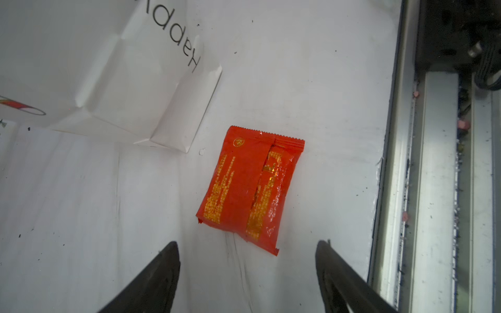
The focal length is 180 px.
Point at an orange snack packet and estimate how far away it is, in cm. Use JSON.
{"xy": [242, 203], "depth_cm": 15.5}
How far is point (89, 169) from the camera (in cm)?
26.4
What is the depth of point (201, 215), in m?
0.171
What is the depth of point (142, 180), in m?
0.224
